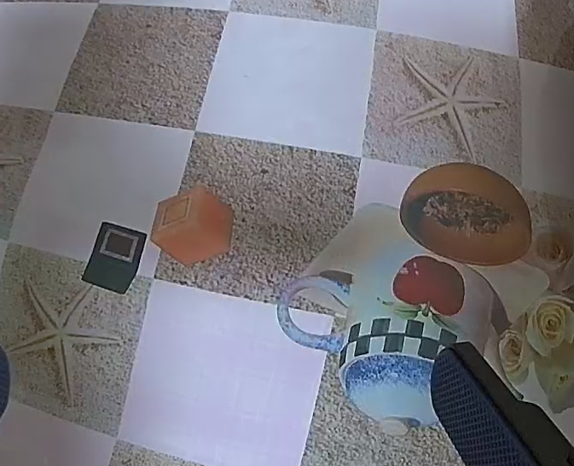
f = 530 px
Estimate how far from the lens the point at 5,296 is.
19.1 centimetres
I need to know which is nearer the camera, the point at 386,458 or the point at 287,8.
the point at 386,458
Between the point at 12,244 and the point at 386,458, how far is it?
16.9 centimetres
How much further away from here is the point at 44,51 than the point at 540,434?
14.2 centimetres
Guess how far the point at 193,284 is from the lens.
19.0 centimetres
